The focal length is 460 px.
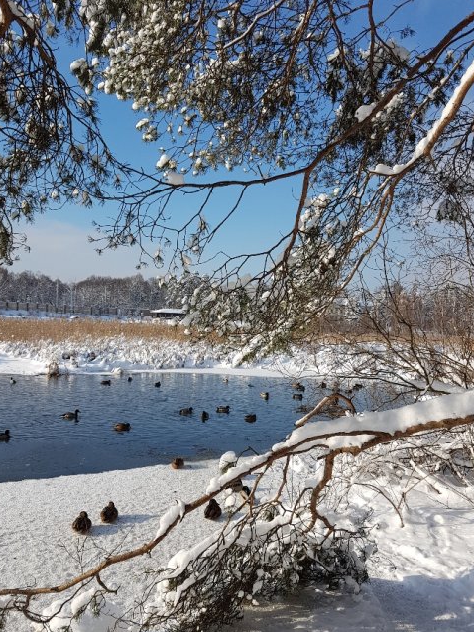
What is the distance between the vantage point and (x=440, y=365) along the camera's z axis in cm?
549

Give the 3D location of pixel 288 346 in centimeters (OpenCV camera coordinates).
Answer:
(43, 26, 392)

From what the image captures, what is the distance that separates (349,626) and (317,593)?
0.49m

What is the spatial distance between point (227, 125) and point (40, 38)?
5.89 feet

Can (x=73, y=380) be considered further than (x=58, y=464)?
Yes

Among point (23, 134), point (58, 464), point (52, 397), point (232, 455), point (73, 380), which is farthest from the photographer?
point (73, 380)

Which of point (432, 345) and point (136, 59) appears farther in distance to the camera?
point (432, 345)

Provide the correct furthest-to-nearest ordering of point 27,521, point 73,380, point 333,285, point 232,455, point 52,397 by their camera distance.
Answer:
1. point 73,380
2. point 52,397
3. point 27,521
4. point 232,455
5. point 333,285

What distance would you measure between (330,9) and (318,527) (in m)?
4.28

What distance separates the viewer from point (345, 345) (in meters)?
5.83

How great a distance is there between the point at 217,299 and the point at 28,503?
14.0 feet

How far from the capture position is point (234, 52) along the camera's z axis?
3860 millimetres

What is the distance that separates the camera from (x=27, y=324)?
25368 millimetres

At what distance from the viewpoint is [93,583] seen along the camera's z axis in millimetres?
3950

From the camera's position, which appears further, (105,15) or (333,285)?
(333,285)

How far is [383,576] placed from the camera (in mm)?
4301

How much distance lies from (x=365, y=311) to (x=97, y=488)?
4.47 metres

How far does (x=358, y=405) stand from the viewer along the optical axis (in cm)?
1132

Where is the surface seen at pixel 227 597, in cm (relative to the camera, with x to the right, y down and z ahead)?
(-7, 195, 318)

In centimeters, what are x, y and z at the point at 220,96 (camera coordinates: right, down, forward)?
(-14, -186, 398)

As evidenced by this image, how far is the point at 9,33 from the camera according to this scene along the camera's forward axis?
2664 mm

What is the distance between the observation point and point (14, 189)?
3060 mm

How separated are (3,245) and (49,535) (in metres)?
3.59
